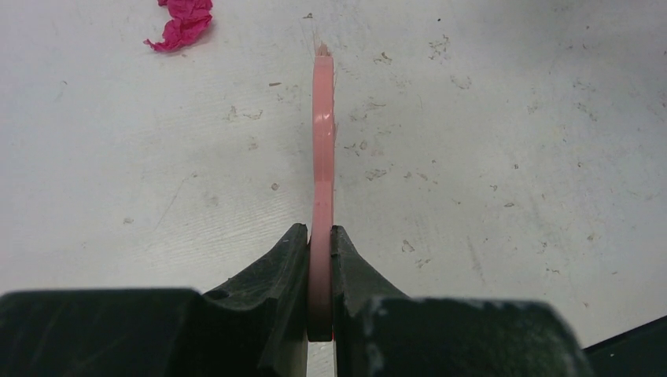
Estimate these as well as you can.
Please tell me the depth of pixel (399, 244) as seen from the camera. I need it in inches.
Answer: 13.3 inches.
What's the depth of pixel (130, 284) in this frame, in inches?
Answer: 11.8 inches.
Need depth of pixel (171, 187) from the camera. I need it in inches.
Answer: 12.7 inches.
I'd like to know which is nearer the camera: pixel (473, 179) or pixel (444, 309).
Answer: Pixel (444, 309).
